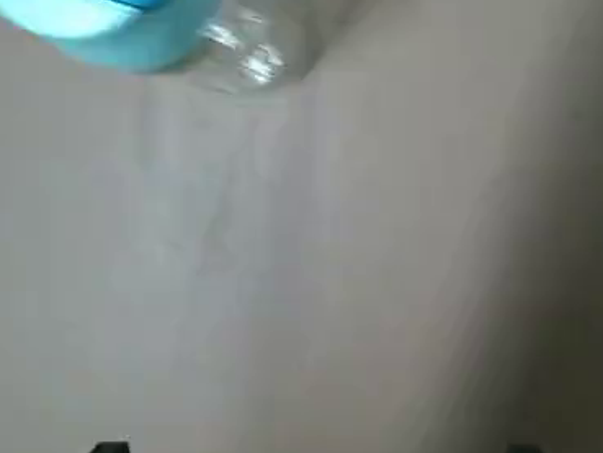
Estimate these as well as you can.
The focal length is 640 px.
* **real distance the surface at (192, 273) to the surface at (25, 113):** 14.6 centimeters
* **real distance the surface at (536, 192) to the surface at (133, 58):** 23.8 centimeters
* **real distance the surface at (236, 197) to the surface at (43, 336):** 17.2 centimeters
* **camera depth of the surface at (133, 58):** 23.2 centimeters
